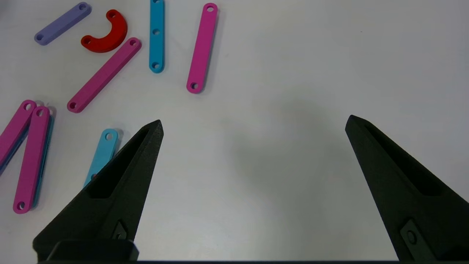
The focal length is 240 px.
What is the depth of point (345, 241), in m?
0.257
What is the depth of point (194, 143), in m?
0.291
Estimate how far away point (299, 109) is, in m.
0.295
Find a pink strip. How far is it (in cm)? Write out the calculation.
Position in the image: (106, 72)
Edges: (70, 111), (138, 39)
Size in the image = √((138 − 70)² + (111 − 39)²) = 99 px
Physical size ≈ 12.7 cm
Distance from the camera = focal length × physical size ÷ size in the image = 240 × 12.7 ÷ 99 = 30.8 cm
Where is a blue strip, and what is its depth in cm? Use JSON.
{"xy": [157, 50], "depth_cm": 31.4}
